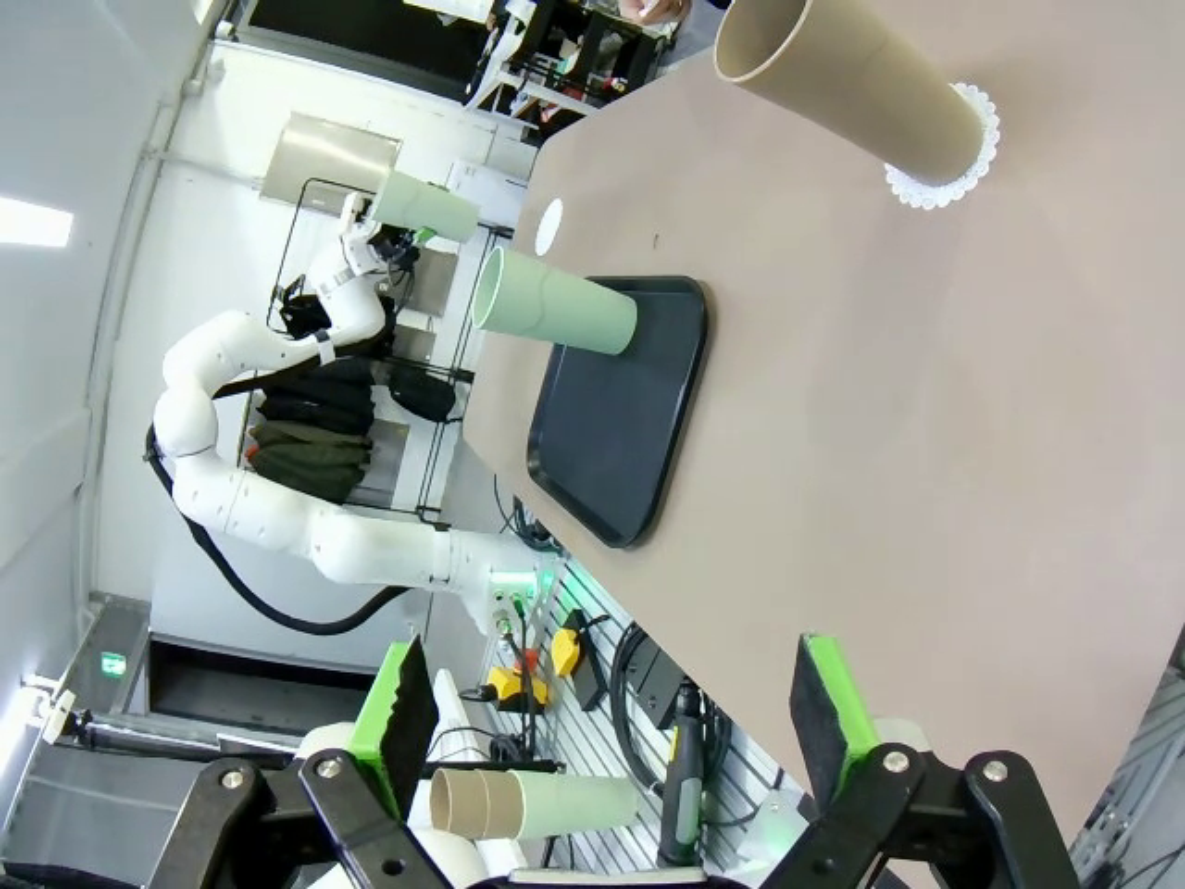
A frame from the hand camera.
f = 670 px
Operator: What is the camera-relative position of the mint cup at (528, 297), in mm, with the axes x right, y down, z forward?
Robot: (-64, -164, 630)
